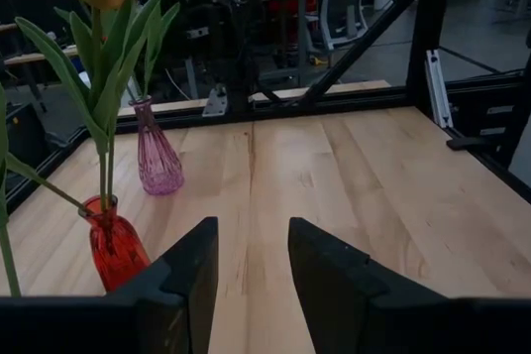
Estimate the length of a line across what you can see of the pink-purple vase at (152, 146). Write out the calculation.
Actual span ≈ 14.4 cm
Opposite edges: (136, 101), (168, 192)
Span in the image = √((168 - 136)² + (192 - 101)²) = 96 px
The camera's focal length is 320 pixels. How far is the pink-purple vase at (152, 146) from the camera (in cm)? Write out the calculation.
Depth = focal length × actual span / span in the image = 320 × 14.4 / 96 = 48.0 cm
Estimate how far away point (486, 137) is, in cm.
67.0
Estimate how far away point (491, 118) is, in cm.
65.2
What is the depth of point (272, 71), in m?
3.113
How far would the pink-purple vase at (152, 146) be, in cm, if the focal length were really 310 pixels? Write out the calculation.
Depth = focal length × actual span / span in the image = 310 × 14.4 / 96 = 46.5 cm
